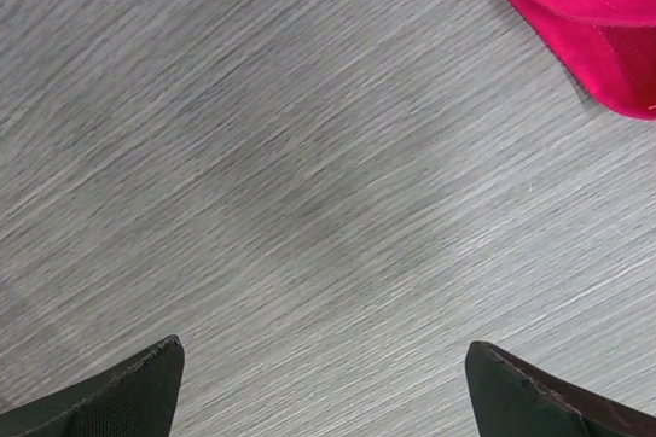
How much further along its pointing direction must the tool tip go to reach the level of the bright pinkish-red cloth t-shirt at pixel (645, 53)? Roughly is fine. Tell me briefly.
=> 0.08 m ahead.
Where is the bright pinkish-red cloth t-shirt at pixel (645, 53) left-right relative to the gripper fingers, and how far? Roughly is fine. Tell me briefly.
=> About 0.11 m right.
